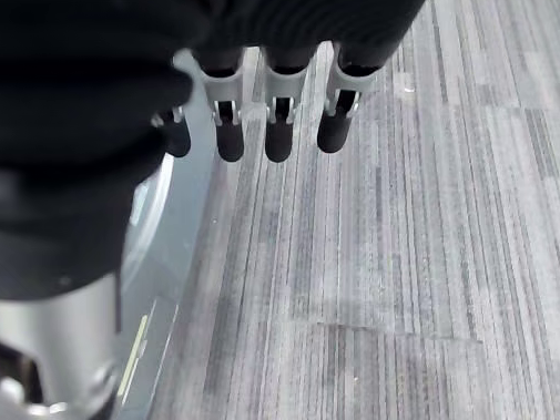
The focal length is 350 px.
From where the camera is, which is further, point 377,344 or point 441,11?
point 441,11

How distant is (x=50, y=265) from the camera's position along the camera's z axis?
7.2 cm

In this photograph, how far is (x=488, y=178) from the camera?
62.5 cm

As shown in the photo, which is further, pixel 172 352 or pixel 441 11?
pixel 441 11

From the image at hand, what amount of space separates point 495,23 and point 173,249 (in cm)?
84.9

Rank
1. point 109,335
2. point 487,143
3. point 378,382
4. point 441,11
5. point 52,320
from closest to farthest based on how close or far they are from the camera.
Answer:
point 52,320 → point 109,335 → point 378,382 → point 487,143 → point 441,11

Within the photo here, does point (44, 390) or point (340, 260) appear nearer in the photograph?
point (44, 390)

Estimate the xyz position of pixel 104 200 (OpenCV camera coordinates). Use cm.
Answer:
(-3.6, -0.2, 7.1)

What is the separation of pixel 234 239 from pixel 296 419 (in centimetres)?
29.0

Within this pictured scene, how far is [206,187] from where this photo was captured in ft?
2.124

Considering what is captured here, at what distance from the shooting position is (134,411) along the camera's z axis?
0.427 meters

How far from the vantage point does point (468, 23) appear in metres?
0.815

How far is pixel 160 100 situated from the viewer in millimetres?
72

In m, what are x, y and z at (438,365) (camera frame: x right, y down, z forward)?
(0.224, 0.220, 0.486)

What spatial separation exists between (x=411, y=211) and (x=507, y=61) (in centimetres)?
42.5

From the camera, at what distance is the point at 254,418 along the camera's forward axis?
470 millimetres

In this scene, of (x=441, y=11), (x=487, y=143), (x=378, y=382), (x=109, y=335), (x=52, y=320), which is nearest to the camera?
(x=52, y=320)

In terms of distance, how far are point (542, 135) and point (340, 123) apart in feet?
2.297

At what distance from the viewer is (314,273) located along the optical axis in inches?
22.09

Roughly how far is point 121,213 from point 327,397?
488 mm

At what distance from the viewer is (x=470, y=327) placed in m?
0.508

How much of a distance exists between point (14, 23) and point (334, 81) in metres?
0.094

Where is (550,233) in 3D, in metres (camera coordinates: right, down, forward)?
(0.435, 0.038, 0.569)
